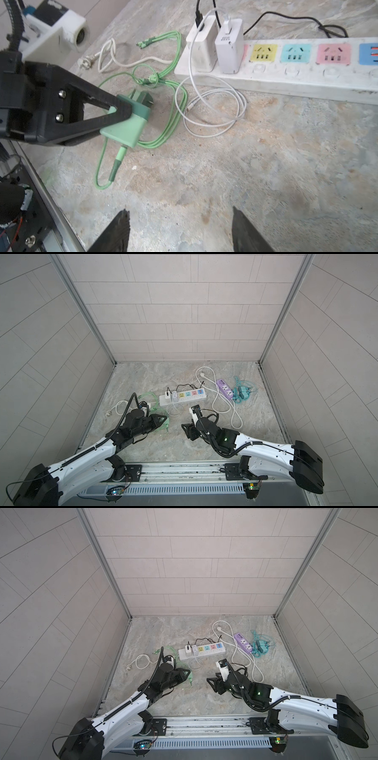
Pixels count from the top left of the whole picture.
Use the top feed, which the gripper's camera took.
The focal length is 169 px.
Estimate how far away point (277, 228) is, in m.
0.187
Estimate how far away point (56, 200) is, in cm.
31.6
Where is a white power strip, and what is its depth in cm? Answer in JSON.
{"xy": [312, 73], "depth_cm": 22.1}
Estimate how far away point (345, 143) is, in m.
0.200
